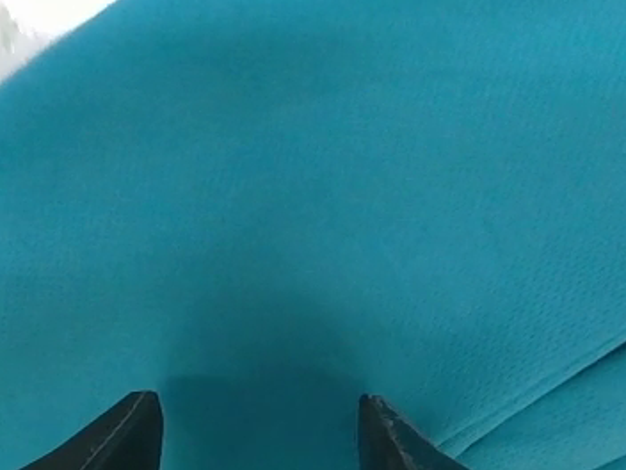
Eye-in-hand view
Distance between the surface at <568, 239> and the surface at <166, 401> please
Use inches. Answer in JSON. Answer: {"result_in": 3.7}
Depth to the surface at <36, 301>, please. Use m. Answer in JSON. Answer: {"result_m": 0.148}
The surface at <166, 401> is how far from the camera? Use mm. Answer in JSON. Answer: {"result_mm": 153}
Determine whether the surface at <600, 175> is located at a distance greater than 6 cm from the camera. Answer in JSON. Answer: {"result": true}
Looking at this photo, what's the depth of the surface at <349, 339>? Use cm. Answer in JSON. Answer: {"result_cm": 15.0}
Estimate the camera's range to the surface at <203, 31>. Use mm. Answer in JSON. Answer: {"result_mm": 140}
